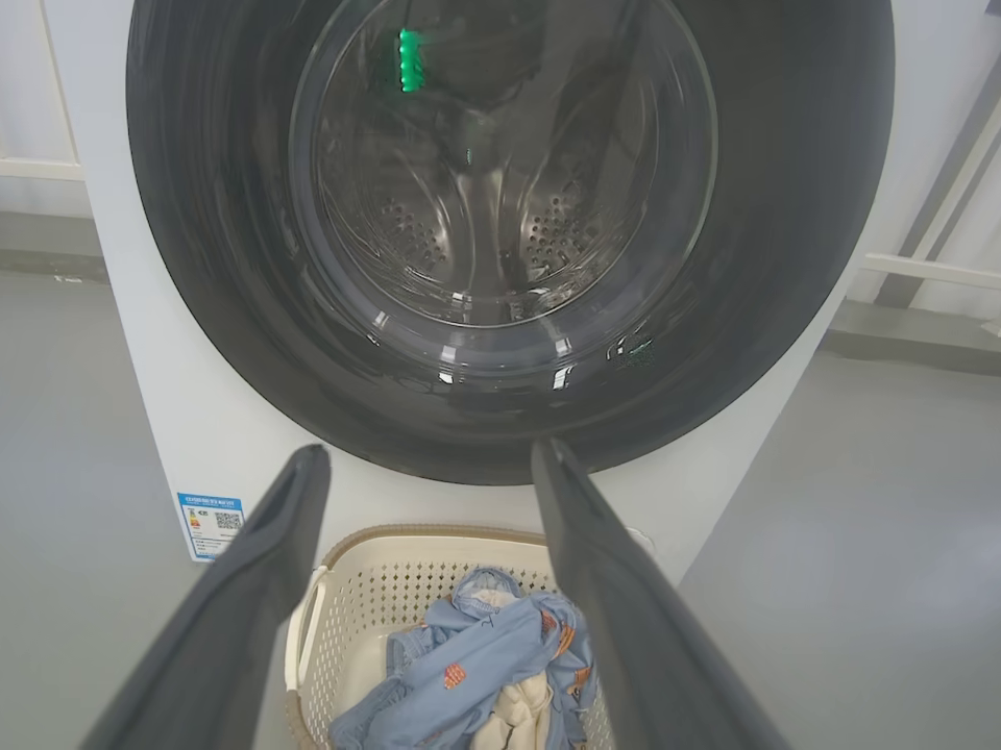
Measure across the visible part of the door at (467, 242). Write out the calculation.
Physical span ≈ 45.7 cm
Opposite edges: (156, 242), (855, 242)
Span in pixels = 855 − 156 = 699 px
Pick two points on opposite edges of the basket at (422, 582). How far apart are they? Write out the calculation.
Physical span ≈ 23.3 cm
Opposite edges: (284, 679), (498, 530)
Span in pixels = √((498 − 284)² + (679 − 530)²) = 261 px
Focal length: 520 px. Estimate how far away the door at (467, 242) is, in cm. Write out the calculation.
Depth = focal length × physical span / span in pixels = 520 × 45.7 / 699 = 34.0 cm
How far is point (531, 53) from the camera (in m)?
0.33
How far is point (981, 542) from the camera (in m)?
0.72
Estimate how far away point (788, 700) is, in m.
0.52
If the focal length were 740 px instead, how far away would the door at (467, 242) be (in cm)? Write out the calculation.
Depth = focal length × physical span / span in pixels = 740 × 45.7 / 699 = 48.4 cm
